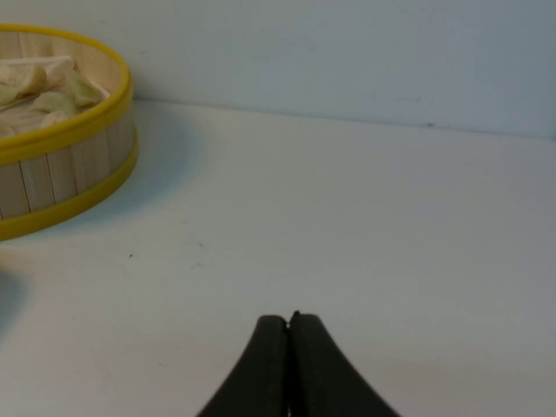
The surface at (169,229) is it farther from camera than the surface at (379,344)? yes
Please report the distance between the lens and the surface at (467,306). Tell me briefly. I'd say 346 millimeters.
Estimate how far the surface at (447,26) lies from the surface at (170,36) in the physical scene. Tell me briefly. roughly 271 millimeters
Depth estimate for the surface at (496,183), please. Tell me briefly. About 483 millimeters.
How much distance separates the camera from the surface at (170,36)? Tell me briefly. Roughly 530 millimeters.
